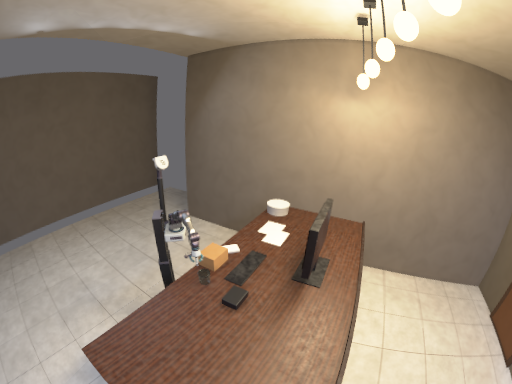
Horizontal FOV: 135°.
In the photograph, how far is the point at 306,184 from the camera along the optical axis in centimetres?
335.1

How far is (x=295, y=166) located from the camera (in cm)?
335.4

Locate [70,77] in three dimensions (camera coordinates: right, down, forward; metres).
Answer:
(-4.448, -2.745, 3.307)

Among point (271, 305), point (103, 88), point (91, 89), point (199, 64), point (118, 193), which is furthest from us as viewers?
point (118, 193)

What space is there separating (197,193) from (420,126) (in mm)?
4260

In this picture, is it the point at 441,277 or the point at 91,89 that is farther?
the point at 91,89

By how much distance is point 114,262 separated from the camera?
2909mm

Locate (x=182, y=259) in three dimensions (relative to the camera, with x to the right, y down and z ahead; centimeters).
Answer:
(-119.3, 109.5, 326.1)

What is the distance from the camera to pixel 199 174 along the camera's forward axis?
432.7 centimetres

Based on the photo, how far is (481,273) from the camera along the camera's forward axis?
2125mm

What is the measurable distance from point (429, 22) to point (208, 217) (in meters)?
4.941

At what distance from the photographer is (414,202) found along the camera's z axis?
2.605 meters

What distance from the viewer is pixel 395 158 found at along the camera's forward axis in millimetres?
2602

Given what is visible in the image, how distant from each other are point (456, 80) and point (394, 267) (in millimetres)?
3099

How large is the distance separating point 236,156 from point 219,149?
1.275 ft

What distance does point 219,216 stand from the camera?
172.51 inches

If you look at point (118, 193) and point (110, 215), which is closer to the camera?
point (110, 215)

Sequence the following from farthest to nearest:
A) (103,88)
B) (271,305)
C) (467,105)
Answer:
(103,88), (467,105), (271,305)

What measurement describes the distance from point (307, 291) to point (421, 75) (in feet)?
10.150

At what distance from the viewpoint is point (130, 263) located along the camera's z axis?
2966 mm

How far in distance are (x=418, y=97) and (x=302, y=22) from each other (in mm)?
1856

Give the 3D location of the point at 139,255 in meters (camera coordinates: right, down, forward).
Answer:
(-1.976, 1.077, 3.201)

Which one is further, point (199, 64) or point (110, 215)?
point (110, 215)
